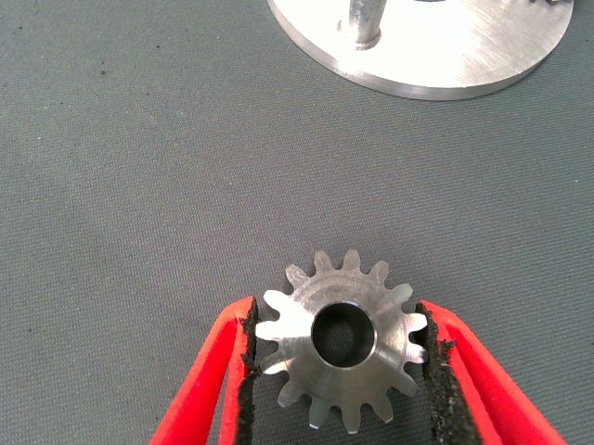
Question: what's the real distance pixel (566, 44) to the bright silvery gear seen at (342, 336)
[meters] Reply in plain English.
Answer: Straight-line distance, pixel (566, 44) to the bright silvery gear seen at (342, 336): 0.160 m.

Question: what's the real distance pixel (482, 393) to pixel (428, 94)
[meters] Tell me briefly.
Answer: Straight-line distance, pixel (482, 393) to pixel (428, 94): 0.106 m.

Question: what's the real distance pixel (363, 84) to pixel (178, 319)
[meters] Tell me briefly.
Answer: Straight-line distance, pixel (363, 84) to pixel (178, 319): 0.106 m.

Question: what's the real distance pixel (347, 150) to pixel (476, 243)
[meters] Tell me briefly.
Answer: Straight-line distance, pixel (347, 150) to pixel (476, 243): 0.054 m.

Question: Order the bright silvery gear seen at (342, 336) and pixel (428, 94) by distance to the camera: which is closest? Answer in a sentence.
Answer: Weighing the bright silvery gear seen at (342, 336) against pixel (428, 94) for camera distance, the nearer is the bright silvery gear seen at (342, 336).

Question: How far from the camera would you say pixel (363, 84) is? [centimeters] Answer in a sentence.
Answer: In camera coordinates, pixel (363, 84) has a depth of 13.8 cm.

